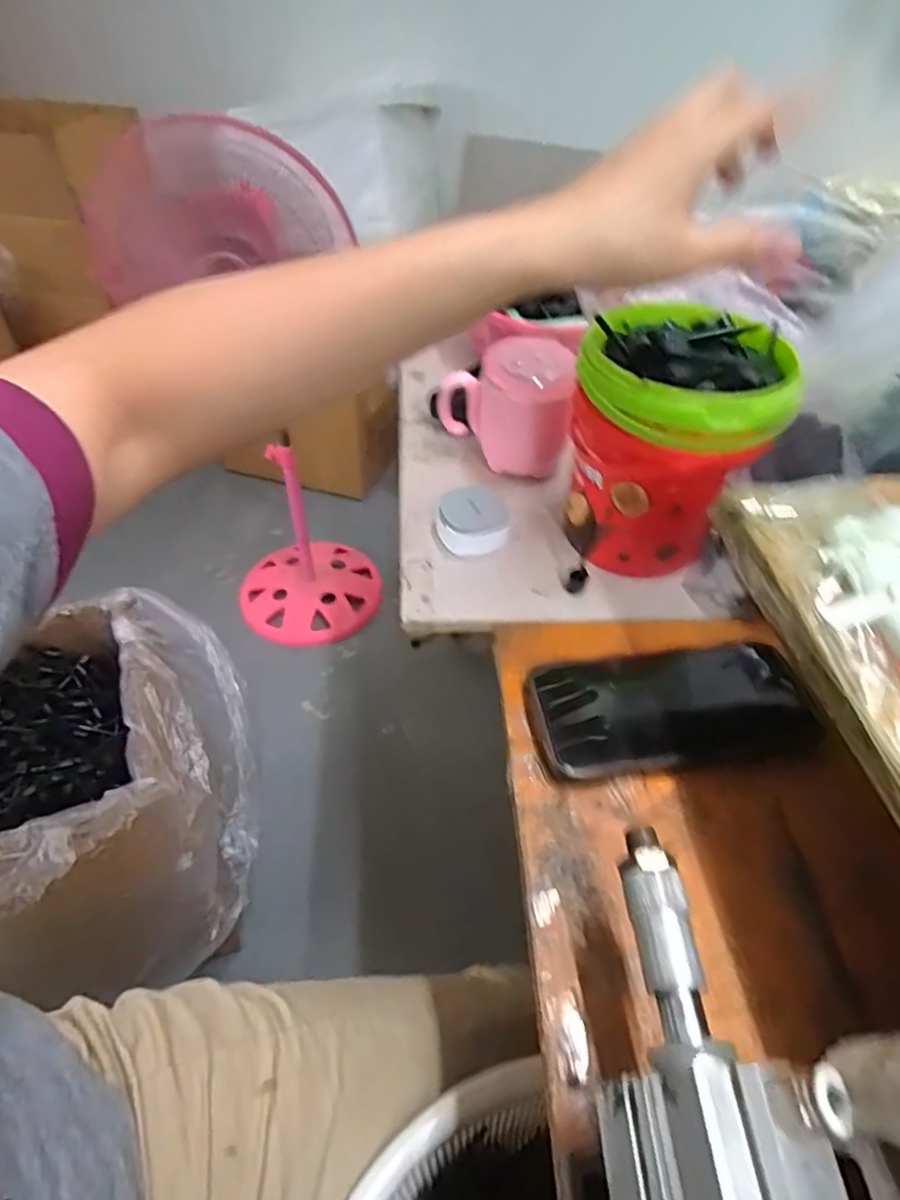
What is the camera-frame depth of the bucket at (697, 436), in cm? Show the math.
Edge pixels: (672, 301), (672, 574)
Real size across the view ~ 18.8 cm
Size in pixels = 574 - 301 = 273 px
Focal length ~ 640 px
Depth = focal length * real size / size in pixels = 640 * 18.8 / 273 = 44.1 cm
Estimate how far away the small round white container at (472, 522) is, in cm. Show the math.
Edge pixels: (433, 522), (510, 522)
Real size across the view ~ 5.9 cm
Size in pixels = 510 - 433 = 77 px
Depth = focal length * real size / size in pixels = 640 * 5.9 / 77 = 49.0 cm
